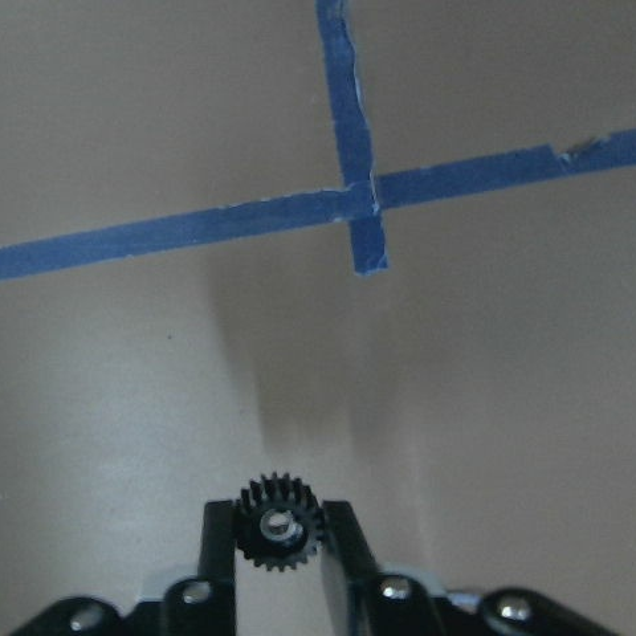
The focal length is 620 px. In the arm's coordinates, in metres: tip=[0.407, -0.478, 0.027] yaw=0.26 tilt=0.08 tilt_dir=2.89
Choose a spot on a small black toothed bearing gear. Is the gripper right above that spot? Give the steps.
Small black toothed bearing gear: pixel (278, 526)
Where the gripper would land: (277, 539)
Gap right in the image ~ 0.000 m
Gap up in the image ~ 0.009 m
Image right, in the arm's axes = (cos(yaw), sin(yaw)) = (cos(0.26), sin(0.26)) = (0.966, 0.257)
Image up, in the arm's axes = (-sin(yaw), cos(yaw)) = (-0.257, 0.966)
Move = gap right * image right + gap up * image up = 0.000 * (0.966, 0.257) + 0.009 * (-0.257, 0.966) = (-0.002, 0.009) m
Target = tip + move = (0.407, -0.478) + (-0.002, 0.009) = (0.405, -0.469) m
Length of the move = sqrt((-0.002)**2 + 0.009**2) = 0.009 m
Lined up (within 0.02 m)? 0.009 < 0.02, so yes
